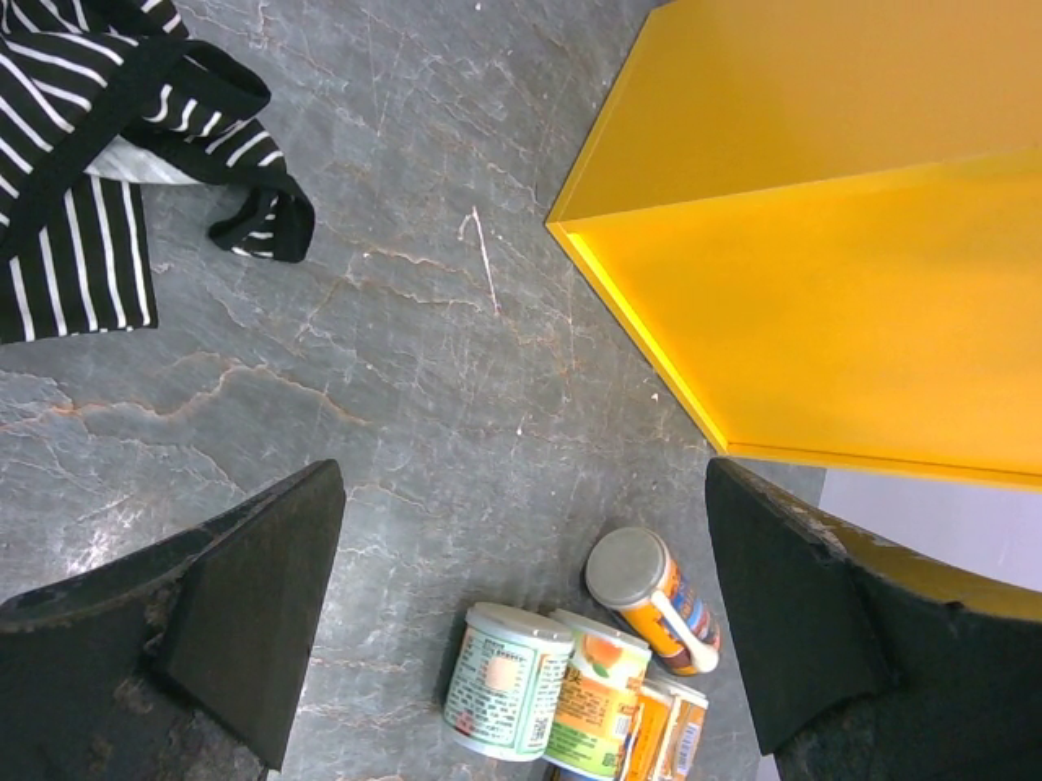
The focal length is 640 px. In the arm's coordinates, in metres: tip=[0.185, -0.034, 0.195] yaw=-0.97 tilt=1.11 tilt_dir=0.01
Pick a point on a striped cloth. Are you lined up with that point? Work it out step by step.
Striped cloth: pixel (118, 104)
Where the gripper would land if lowered straight down: (198, 422)
Offset right in the image ~ -0.040 m
Offset up in the image ~ 0.111 m
Image right, in the arm's axes = (cos(yaw), sin(yaw)) = (cos(-0.97), sin(-0.97)) = (0.565, -0.825)
Image up, in the arm's axes = (-sin(yaw), cos(yaw)) = (0.825, 0.565)
Move = offset right * image right + offset up * image up = -0.040 * (0.565, -0.825) + 0.111 * (0.825, 0.565) = (0.069, 0.096) m
New position = tip + move = (0.185, -0.034) + (0.069, 0.096) = (0.254, 0.062) m
Distance to move = sqrt(0.069**2 + 0.096**2) = 0.118 m
Lined up (within 0.02 m)? 0.118 >= 0.02, so no
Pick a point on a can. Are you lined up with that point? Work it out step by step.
Can: pixel (505, 690)
Where the gripper would land if lowered straight down: (198, 422)
Offset right in the image ~ 0.139 m
Offset up in the image ~ -0.157 m
Image right, in the arm's axes = (cos(yaw), sin(yaw)) = (cos(-0.97), sin(-0.97)) = (0.565, -0.825)
Image up, in the arm's axes = (-sin(yaw), cos(yaw)) = (0.825, 0.565)
Move = offset right * image right + offset up * image up = 0.139 * (0.565, -0.825) + (-0.157) * (0.825, 0.565) = (-0.051, -0.203) m
New position = tip + move = (0.185, -0.034) + (-0.051, -0.203) = (0.134, -0.237) m
Distance to move = sqrt((-0.051)**2 + (-0.203)**2) = 0.209 m
Lined up (within 0.02 m)? 0.209 >= 0.02, so no
